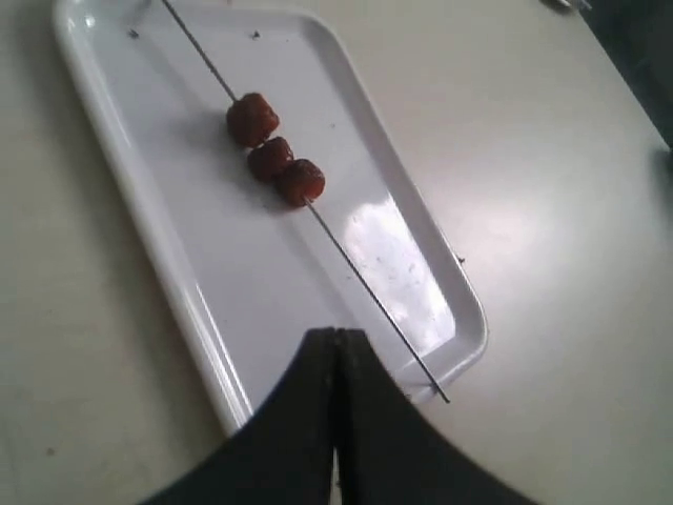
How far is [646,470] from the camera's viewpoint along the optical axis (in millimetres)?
389

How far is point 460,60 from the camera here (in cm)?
50.2

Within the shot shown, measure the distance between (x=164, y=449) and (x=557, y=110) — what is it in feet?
1.797

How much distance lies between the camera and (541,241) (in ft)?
1.455

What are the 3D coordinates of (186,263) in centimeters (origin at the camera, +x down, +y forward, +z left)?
(1.6, 23.8, 6.8)

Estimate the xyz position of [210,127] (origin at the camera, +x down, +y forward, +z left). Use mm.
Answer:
(-55, 283, 68)

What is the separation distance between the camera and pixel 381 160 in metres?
0.358

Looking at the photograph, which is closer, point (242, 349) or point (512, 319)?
point (242, 349)

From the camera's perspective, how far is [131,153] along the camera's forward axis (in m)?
0.244

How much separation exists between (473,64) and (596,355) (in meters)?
0.289

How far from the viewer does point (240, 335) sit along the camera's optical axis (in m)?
0.241

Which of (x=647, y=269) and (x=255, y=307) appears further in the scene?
(x=647, y=269)

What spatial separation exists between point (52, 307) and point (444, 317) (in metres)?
0.221

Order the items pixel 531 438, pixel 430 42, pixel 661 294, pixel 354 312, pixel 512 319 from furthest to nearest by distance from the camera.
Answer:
pixel 661 294, pixel 430 42, pixel 512 319, pixel 531 438, pixel 354 312

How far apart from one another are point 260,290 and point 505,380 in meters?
0.182

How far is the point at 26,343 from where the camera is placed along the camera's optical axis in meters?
0.191

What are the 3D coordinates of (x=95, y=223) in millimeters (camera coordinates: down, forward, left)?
(-2, 224, 103)

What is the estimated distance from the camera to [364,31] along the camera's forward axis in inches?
16.59

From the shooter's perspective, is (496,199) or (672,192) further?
(672,192)

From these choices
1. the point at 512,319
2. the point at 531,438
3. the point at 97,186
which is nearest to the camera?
the point at 97,186

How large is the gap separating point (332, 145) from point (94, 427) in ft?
0.692

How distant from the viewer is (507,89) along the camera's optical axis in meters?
0.536

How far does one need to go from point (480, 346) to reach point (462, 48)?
316mm
